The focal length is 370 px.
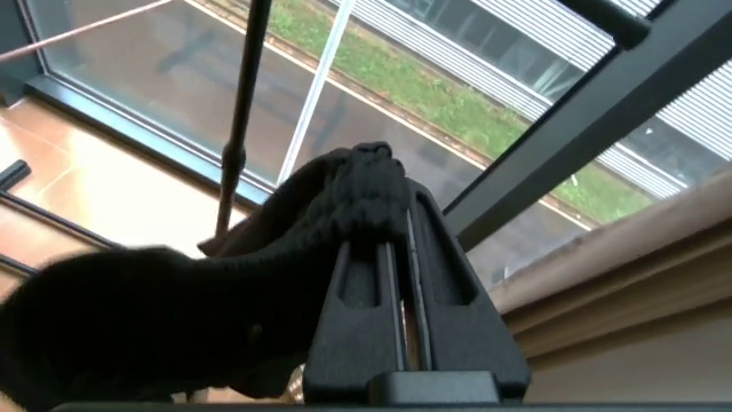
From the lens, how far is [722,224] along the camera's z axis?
442 mm

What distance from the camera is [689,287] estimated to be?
0.494 metres

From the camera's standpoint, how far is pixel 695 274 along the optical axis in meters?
0.483
